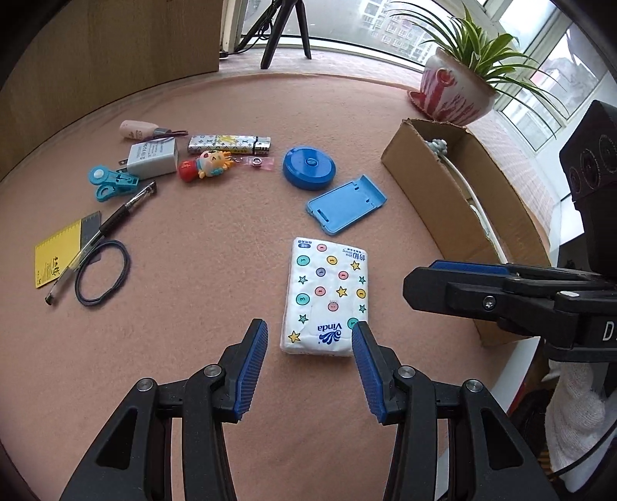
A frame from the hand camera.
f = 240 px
direction to move the white tissue pack to reach the open cardboard box seen at (444, 200), left or right: right
The white tissue pack is the target; the vertical direction the open cardboard box seen at (444, 200) needs to travel in the image is down.
